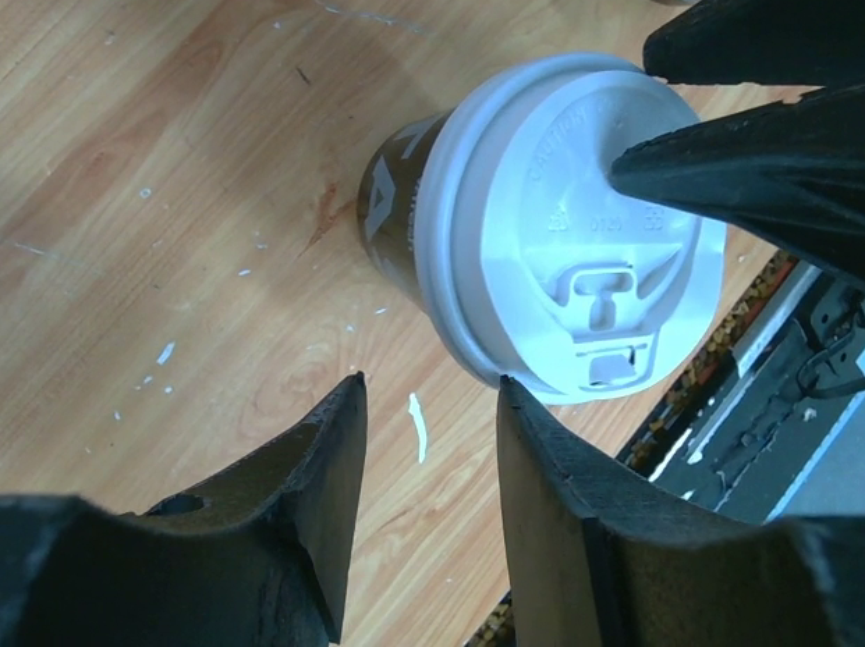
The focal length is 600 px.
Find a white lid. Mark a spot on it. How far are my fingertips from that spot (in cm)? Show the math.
Where the fingertips would meet: at (431, 389), depth ≈ 14.9 cm
White lid: at (571, 272), depth ≈ 14.0 cm
Ahead = object depth - fingertip depth = 14.0 - 14.9 = -0.9 cm
Right of the fingertips ≈ 3.3 cm
Down from the fingertips ≈ -2.8 cm
Straight-line distance = √(ahead² + right² + down²) = √((-0.9)² + 3.3² + (-2.8)²) = 4.4 cm
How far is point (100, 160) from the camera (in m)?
0.18
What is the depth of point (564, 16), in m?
0.24
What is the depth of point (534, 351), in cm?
13.8
